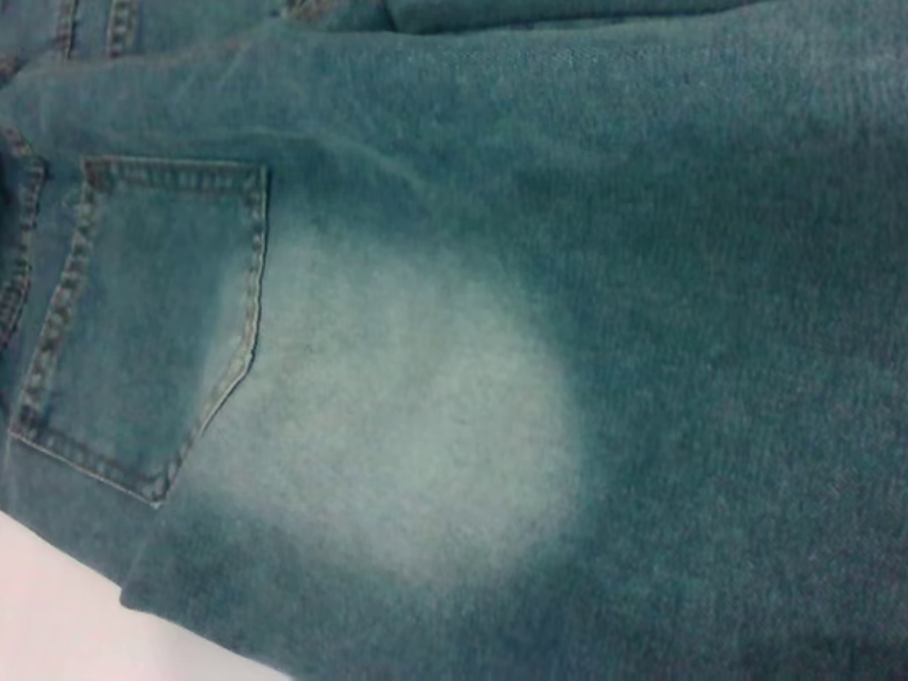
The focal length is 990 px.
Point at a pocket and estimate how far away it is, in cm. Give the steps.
Pixel: (149, 305)
Edge pixels: (106, 481), (195, 163)
Span in the image = sqrt((195 - 106)^2 + (481 - 163)^2) = 330 px
True span ≈ 11.3 cm
Depth = focal length * true span / span in the image = 990 * 11.3 / 330 = 33.9 cm
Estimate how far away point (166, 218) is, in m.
0.348
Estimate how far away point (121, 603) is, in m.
0.321
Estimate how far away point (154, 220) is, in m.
0.352
